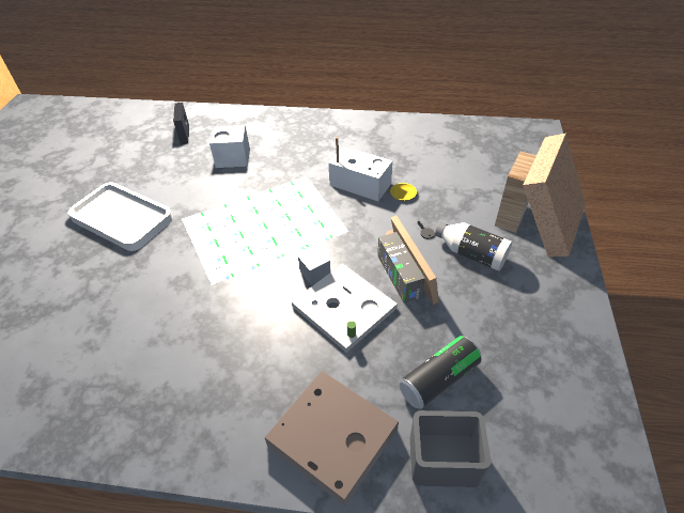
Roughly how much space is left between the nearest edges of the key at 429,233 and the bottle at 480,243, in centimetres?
1.5 centimetres
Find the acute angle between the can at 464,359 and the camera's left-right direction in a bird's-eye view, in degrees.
37 degrees
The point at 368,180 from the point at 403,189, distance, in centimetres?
9.6 centimetres
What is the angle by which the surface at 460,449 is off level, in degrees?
0 degrees
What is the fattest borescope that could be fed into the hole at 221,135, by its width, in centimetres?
3.5 centimetres
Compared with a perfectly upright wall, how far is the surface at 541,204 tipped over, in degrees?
0 degrees
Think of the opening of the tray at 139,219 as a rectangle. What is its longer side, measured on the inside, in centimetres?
18.7 centimetres
